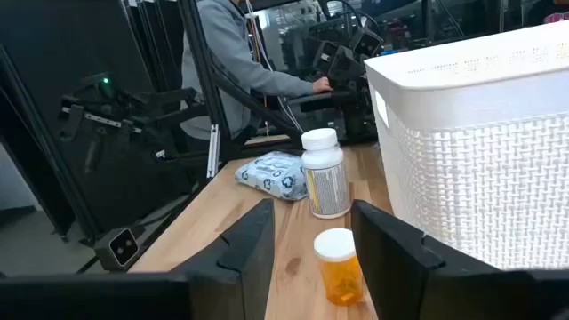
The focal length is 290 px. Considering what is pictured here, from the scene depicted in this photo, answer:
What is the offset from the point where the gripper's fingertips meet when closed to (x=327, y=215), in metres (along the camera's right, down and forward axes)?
(0.047, 0.062, 0.323)

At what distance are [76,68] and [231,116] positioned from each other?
1.935 m

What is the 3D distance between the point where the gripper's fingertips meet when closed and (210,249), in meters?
0.050

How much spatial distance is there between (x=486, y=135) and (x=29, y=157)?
10.402 feet

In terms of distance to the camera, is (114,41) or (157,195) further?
(157,195)

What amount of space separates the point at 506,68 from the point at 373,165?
0.860ft

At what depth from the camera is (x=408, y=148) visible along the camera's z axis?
0.180 m

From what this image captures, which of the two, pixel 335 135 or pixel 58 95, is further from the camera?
pixel 58 95

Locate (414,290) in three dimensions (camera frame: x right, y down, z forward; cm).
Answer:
(2.8, 2.9, 6.4)

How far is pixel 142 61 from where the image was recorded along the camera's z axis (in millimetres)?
2475

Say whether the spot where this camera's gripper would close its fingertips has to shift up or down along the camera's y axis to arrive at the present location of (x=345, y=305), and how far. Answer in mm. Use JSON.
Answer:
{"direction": "down", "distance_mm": 124}

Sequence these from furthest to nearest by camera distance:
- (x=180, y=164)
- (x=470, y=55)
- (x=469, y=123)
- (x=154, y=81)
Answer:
(x=154, y=81), (x=180, y=164), (x=470, y=55), (x=469, y=123)

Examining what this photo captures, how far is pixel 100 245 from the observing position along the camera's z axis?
0.398m

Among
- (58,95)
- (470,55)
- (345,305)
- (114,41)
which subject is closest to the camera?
(345,305)

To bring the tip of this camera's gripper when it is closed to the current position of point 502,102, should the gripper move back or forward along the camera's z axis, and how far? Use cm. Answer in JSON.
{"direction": "forward", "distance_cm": 3.3}

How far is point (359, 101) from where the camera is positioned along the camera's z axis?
70.0 centimetres

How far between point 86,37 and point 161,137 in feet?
6.141

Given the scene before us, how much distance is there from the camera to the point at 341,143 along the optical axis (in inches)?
28.74

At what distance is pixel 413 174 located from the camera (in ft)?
0.607

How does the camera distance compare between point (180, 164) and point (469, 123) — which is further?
point (180, 164)

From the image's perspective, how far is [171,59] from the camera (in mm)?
2750

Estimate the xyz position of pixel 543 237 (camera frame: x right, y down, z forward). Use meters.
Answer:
(0.163, 0.049, 0.183)

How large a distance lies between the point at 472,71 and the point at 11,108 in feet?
10.006

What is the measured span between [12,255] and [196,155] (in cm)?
288.4

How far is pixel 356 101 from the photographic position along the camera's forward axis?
2.298ft

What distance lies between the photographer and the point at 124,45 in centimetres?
236.3

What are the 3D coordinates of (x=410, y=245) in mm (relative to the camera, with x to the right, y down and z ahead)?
(29, 20, 69)
